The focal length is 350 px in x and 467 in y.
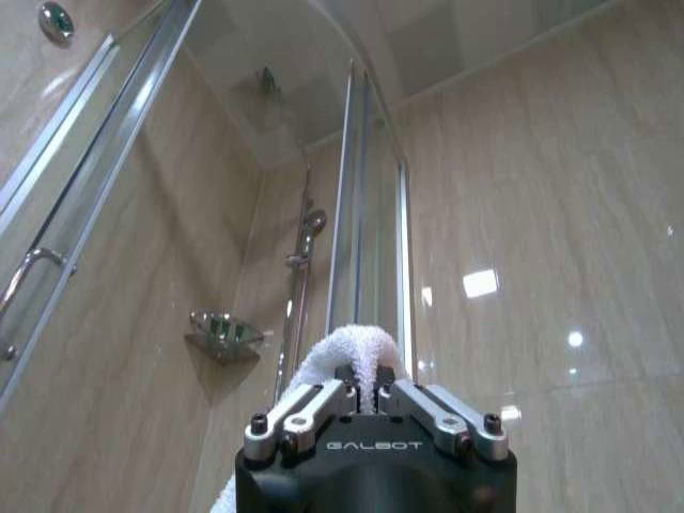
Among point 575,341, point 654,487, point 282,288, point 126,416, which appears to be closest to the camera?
point 654,487

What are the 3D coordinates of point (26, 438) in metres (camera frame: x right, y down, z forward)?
(-0.819, 0.344, 0.901)

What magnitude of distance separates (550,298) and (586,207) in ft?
0.917

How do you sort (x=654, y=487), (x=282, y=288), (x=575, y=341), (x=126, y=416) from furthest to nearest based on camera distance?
(x=282, y=288) → (x=126, y=416) → (x=575, y=341) → (x=654, y=487)

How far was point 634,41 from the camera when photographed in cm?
132.8

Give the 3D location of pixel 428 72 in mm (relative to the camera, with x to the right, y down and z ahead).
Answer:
(403, -681, 1675)

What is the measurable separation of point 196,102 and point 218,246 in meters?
0.534

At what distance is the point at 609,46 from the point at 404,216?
3.107ft

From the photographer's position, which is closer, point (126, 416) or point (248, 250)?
point (126, 416)

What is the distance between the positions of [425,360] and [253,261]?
1.000 meters

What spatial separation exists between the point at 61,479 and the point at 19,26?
1019 mm

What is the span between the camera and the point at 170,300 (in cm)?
137.4

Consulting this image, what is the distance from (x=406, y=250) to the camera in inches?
51.93

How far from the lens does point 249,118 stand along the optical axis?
158.3 cm

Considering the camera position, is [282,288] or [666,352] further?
[282,288]

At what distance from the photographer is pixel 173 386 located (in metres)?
1.315

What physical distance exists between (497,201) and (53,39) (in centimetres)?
157.0

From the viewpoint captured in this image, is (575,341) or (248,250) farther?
(248,250)

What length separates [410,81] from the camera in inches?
67.30

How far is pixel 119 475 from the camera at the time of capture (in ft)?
3.581

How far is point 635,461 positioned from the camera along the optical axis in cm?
79.0

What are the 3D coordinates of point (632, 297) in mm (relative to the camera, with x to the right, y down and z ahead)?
(782, 74, 941)

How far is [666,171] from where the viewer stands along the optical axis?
1.057 metres
